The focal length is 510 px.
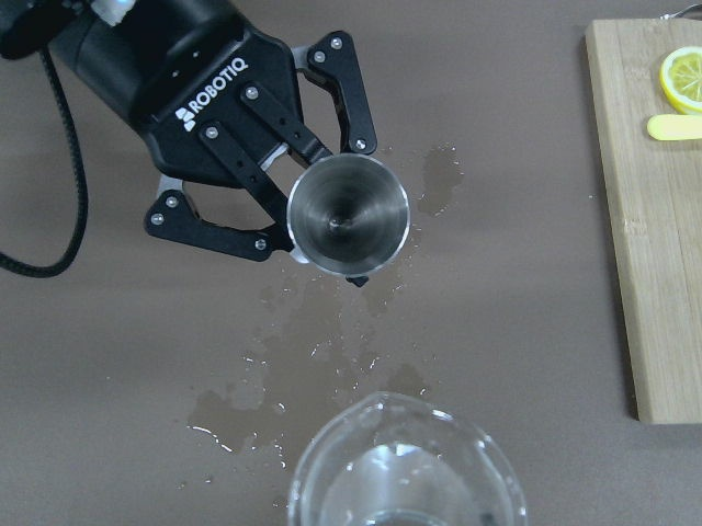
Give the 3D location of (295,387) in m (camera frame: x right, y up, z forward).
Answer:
(-0.043, -0.096, 0.387)

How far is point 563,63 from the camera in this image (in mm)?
445

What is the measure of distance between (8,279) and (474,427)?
1.271 feet

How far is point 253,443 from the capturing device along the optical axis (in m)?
0.378

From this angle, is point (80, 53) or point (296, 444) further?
point (296, 444)

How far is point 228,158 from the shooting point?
0.739 ft

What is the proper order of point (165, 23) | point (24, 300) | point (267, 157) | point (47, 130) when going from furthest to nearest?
point (47, 130) > point (24, 300) > point (267, 157) > point (165, 23)

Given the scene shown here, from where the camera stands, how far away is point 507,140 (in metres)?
0.430

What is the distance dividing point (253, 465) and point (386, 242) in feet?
0.816

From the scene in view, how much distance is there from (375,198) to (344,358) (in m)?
0.207

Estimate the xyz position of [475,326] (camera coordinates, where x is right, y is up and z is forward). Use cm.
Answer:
(9.6, -5.0, 39.5)

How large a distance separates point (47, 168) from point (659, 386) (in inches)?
20.28

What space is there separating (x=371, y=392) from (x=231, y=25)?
27.0cm

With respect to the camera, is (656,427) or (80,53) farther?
(656,427)

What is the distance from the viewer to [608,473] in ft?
1.207

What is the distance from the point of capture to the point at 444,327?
0.395 metres

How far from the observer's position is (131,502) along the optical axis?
0.370m

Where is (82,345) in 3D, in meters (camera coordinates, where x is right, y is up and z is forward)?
(-0.211, -0.066, 0.397)

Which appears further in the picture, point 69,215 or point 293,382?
point 69,215

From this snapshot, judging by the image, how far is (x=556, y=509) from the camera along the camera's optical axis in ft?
1.192

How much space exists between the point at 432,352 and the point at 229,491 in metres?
0.182

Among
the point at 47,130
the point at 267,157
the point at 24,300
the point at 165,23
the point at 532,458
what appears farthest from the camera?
the point at 47,130

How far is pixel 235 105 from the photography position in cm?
22.8
